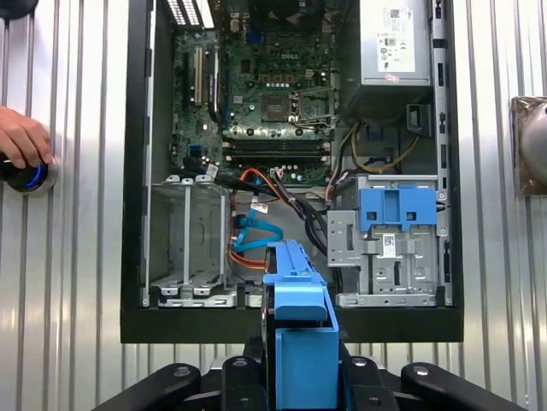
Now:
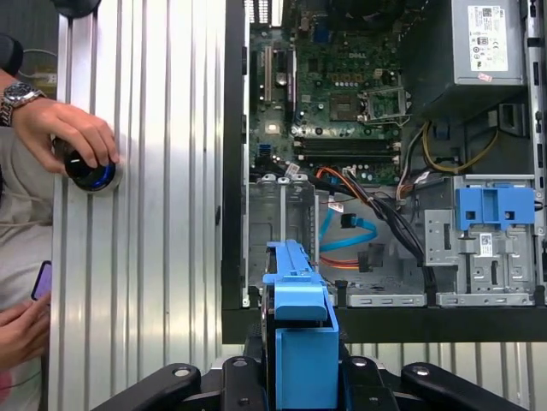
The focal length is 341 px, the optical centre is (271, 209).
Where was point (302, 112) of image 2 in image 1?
[232, 113]
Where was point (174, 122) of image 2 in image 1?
[110, 124]
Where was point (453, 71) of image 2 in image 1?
[360, 72]
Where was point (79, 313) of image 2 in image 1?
[13, 315]
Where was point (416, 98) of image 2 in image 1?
[342, 99]
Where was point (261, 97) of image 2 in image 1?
[191, 98]
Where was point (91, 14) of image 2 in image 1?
[27, 16]
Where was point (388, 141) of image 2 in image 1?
[318, 142]
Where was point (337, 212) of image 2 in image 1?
[259, 213]
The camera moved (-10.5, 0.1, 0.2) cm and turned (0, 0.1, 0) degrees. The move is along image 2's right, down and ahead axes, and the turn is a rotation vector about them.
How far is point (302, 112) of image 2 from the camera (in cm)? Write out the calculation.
Same point in image 1: (232, 113)
Lens distortion: small
With the camera's turn undone = (232, 113) rotated by (0, -0.1, 0) degrees = (231, 113)
Parallax in x = 231 - 302 = -71 px
Pixels from centre = 231 - 271 = -40 px
Depth = (focal length × move right - pixels from centre × move ahead) / parallax = (341 × (-10.5) - (-40) × 0.2) / (-71) = (-3580.5 - (-8)) / (-71) = -3572.5 / (-71) = 50.3 cm
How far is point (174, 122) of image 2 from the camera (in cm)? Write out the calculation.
Same point in image 1: (110, 124)
Lens distortion: small
With the camera's turn undone = (110, 124) rotated by (0, -0.1, 0) degrees = (109, 124)
Parallax in x = 109 - 174 = -65 px
Pixels from centre = 109 - 271 = -162 px
Depth = (focal length × move right - pixels from centre × move ahead) / parallax = (341 × (-10.5) - (-162) × 0.2) / (-65) = (-3580.5 - (-32.4)) / (-65) = -3548.1 / (-65) = 54.6 cm
